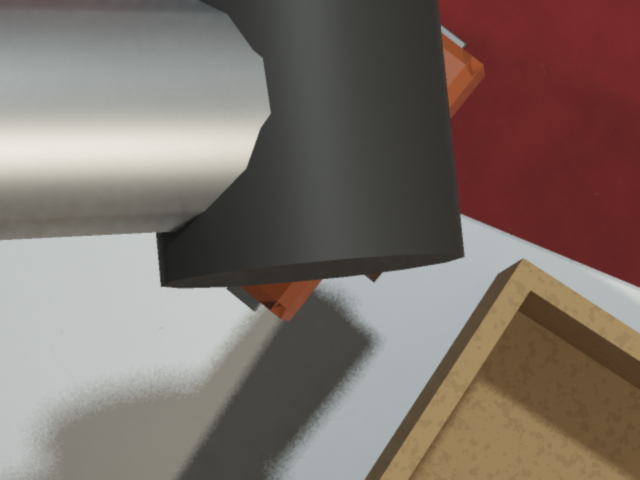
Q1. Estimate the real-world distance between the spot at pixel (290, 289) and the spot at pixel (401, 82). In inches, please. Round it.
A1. 6

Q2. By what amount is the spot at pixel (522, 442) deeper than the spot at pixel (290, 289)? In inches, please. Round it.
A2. 11

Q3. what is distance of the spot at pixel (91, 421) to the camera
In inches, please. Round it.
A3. 37

